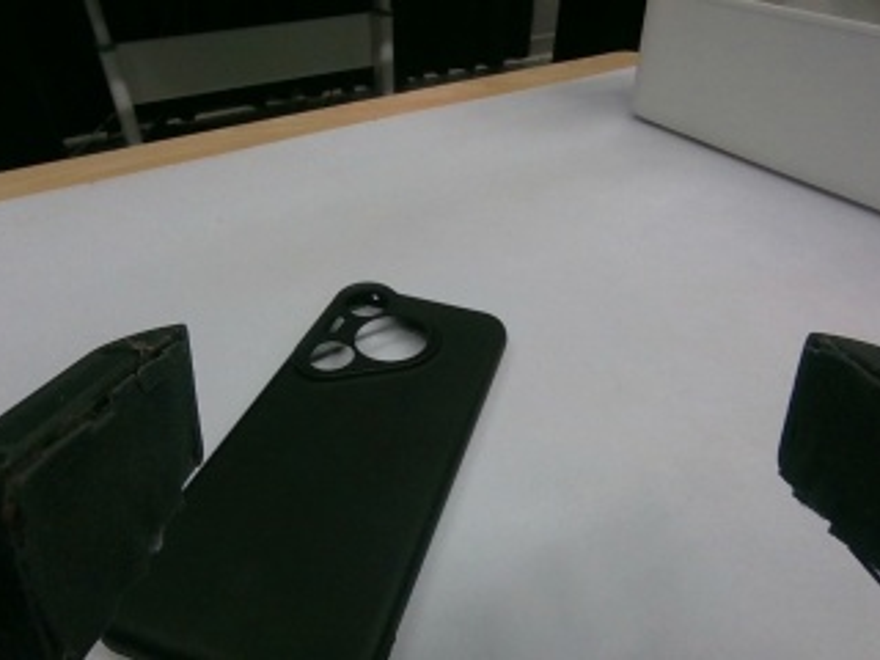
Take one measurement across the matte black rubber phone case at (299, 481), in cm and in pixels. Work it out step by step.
Physical span ≈ 7.5 cm
Edge pixels: (218, 451), (434, 532)
Apparent span = √((434 - 218)² + (532 - 451)²) = 231 px
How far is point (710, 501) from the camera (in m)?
0.195
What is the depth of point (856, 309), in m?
0.280
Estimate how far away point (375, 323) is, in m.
0.252
